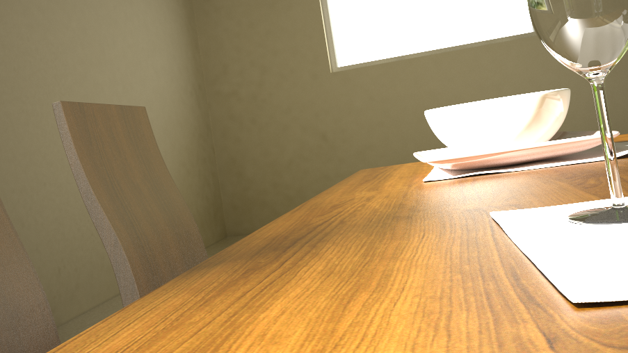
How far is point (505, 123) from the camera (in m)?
0.99
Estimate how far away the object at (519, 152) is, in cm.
103.7
